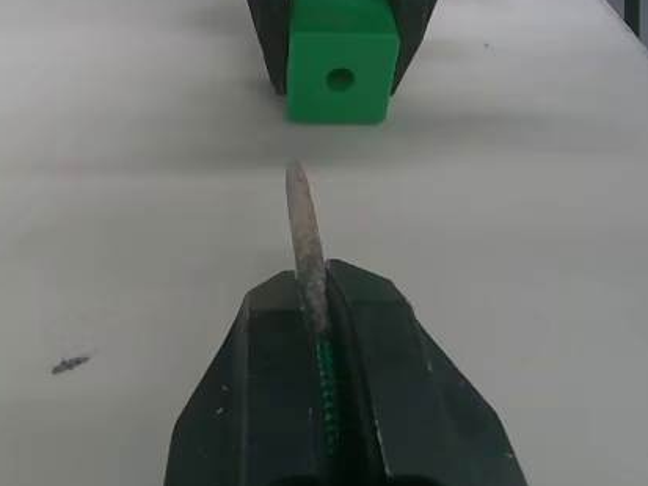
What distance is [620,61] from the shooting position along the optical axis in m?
0.209

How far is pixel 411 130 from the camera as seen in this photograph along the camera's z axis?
0.578ft

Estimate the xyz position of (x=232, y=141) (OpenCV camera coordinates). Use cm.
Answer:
(-2.5, -2.8, 16.9)

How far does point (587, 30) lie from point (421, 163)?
101mm

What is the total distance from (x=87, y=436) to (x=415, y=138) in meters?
0.113

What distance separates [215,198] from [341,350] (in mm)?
87

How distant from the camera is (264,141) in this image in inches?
6.70

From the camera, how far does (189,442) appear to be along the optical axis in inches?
2.54

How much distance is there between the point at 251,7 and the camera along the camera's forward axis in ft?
0.536

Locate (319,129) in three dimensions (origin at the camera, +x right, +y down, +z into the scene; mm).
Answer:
(-2, -32, 175)

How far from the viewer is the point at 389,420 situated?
0.064m

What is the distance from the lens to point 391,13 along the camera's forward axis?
0.548 feet

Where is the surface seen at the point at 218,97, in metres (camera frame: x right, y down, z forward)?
(-0.032, -0.044, 0.183)

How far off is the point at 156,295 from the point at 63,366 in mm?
24

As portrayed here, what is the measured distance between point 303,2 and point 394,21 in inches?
1.01

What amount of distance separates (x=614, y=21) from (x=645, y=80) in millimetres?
39

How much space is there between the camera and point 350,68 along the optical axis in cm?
16.3

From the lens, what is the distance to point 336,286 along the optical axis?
86 mm
